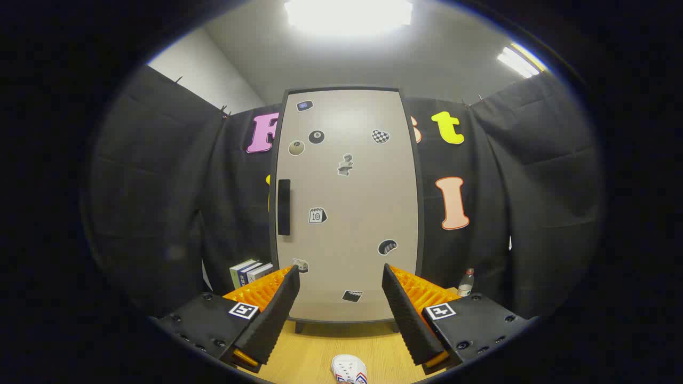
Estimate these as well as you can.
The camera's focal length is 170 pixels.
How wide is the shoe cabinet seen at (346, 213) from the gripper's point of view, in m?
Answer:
0.35 m
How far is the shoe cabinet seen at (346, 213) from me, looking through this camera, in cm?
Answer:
40 cm
